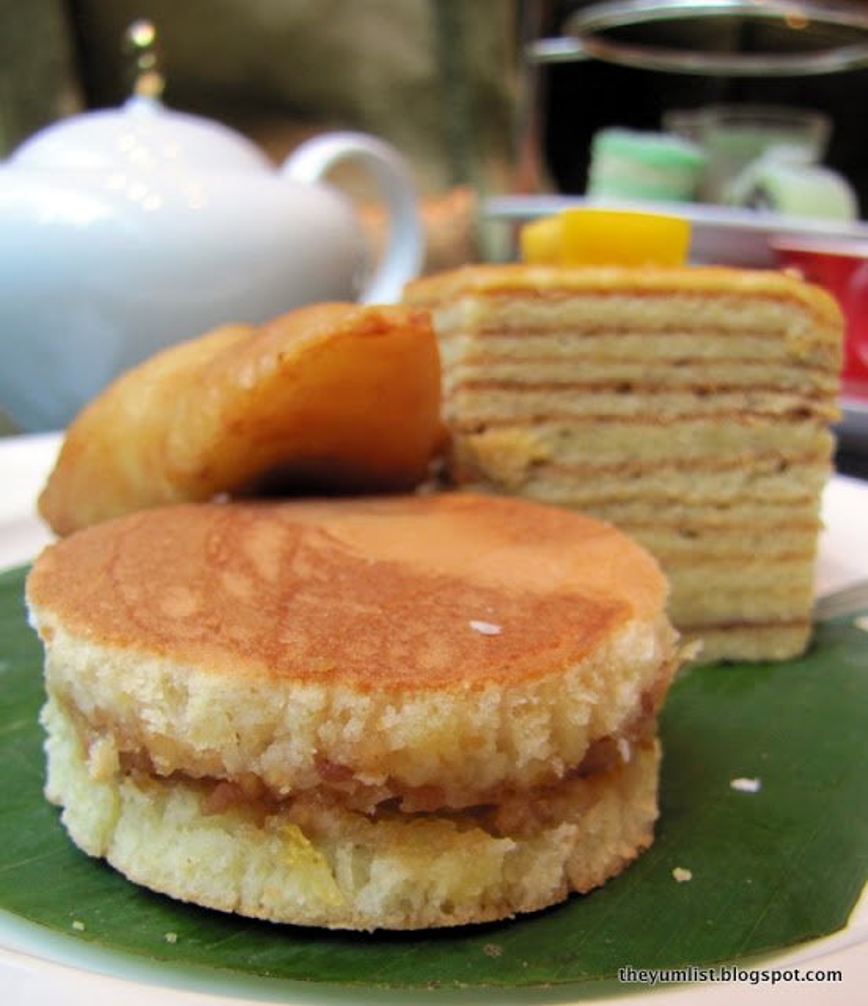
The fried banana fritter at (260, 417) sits 175 millimeters from the camera.
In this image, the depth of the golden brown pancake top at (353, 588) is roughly 154 millimeters.
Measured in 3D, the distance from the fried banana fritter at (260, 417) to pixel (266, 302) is 104 millimeters.
